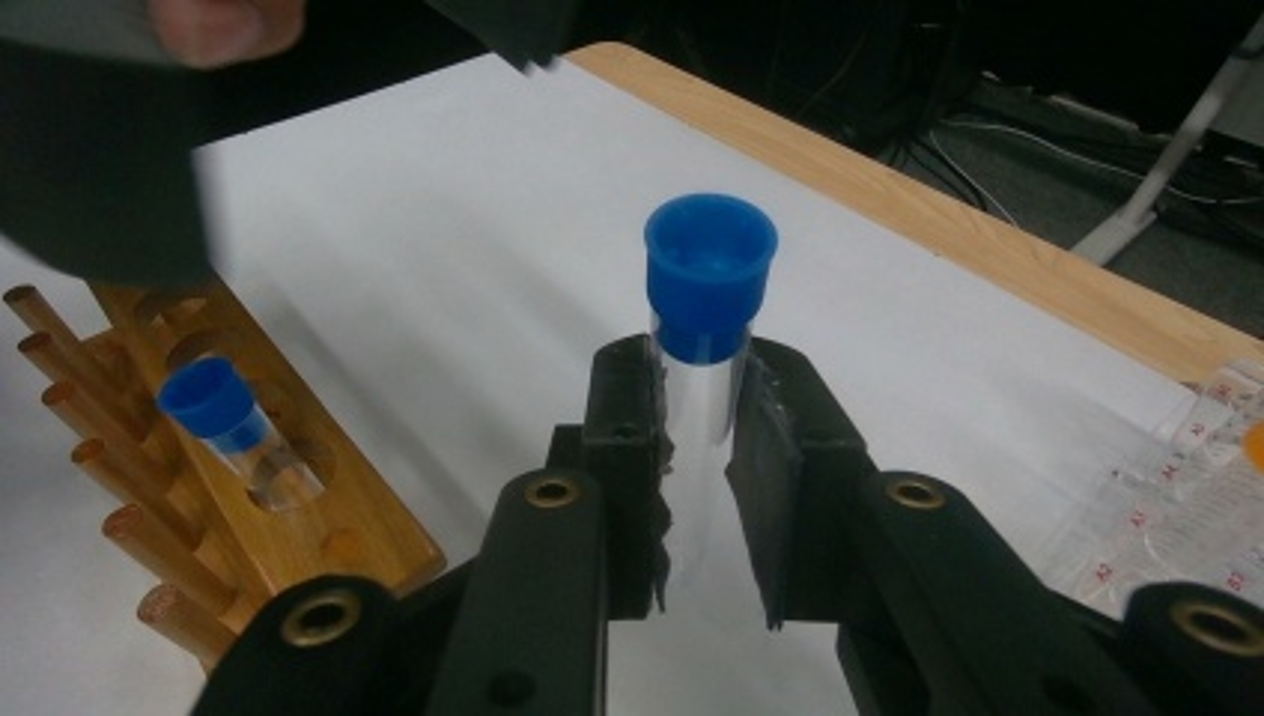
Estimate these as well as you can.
Longest visible extent of the blue cap at (708, 231)?
[1] 0.039 meters
[2] 0.020 meters
[2]
how wide the blue cap at (708, 231) is, in m?
0.012 meters
Quick one: depth of the wooden rack at (281, 550)?
[1] 0.156 meters
[2] 0.080 meters
[1]
Of the two, the blue-capped test tube at (204, 395) and the blue cap at (708, 231), which one is farther back?
[1] the blue cap
[2] the blue-capped test tube
[2]
